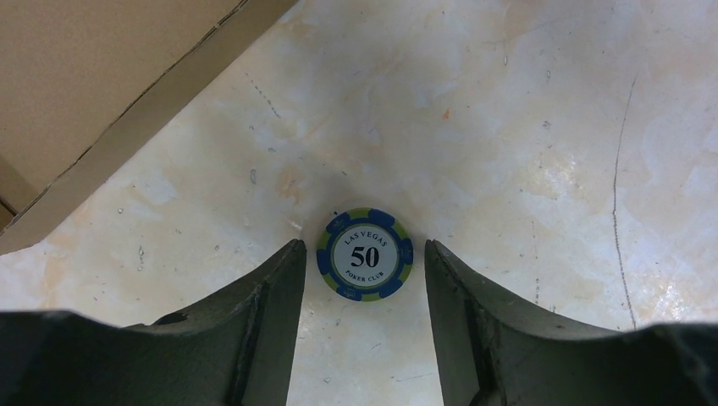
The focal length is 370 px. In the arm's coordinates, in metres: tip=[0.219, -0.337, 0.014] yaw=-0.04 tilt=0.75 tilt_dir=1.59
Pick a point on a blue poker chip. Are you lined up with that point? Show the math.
Blue poker chip: pixel (365, 249)
Spot straight below the gripper: (365, 249)
Gap right in the image: about 0.000 m
Gap up in the image: about 0.000 m
Image right, in the arm's axes = (cos(yaw), sin(yaw)) = (cos(-0.04), sin(-0.04)) = (0.999, -0.040)
Image up, in the arm's axes = (-sin(yaw), cos(yaw)) = (0.040, 0.999)
Move = gap right * image right + gap up * image up = 0.000 * (0.999, -0.040) + 0.000 * (0.040, 0.999) = (0.000, 0.000) m
New position = tip + move = (0.219, -0.337) + (0.000, 0.000) = (0.219, -0.337) m
Length of the move = sqrt(0.000^2 + 0.000^2) = 0.000 m
Lined up (within 0.02 m)? 0.000 < 0.02, so yes
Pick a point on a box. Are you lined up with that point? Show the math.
Box: pixel (111, 63)
Spot straight below the gripper: (365, 249)
Gap right in the image: about -0.100 m
Gap up in the image: about 0.074 m
Image right, in the arm's axes = (cos(yaw), sin(yaw)) = (cos(-0.04), sin(-0.04)) = (0.999, -0.040)
Image up, in the arm's axes = (-sin(yaw), cos(yaw)) = (0.040, 0.999)
Move = gap right * image right + gap up * image up = -0.100 * (0.999, -0.040) + 0.074 * (0.040, 0.999) = (-0.097, 0.078) m
New position = tip + move = (0.219, -0.337) + (-0.097, 0.078) = (0.122, -0.259) m
Length of the move = sqrt((-0.097)^2 + 0.078^2) = 0.124 m
Lined up (within 0.02 m)? 0.124 >= 0.02, so no
